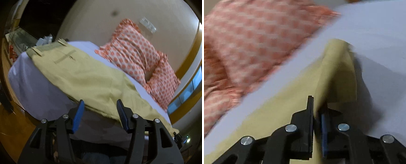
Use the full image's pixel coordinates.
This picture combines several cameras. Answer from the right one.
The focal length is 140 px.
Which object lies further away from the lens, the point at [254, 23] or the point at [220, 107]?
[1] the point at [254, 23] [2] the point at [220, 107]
[2] the point at [220, 107]
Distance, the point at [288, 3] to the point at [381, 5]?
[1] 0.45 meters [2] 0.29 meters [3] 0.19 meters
[2] 0.29 meters
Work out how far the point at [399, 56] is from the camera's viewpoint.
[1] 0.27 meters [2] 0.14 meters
[2] 0.14 meters
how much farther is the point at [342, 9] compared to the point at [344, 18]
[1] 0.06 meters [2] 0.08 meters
[2] 0.08 meters
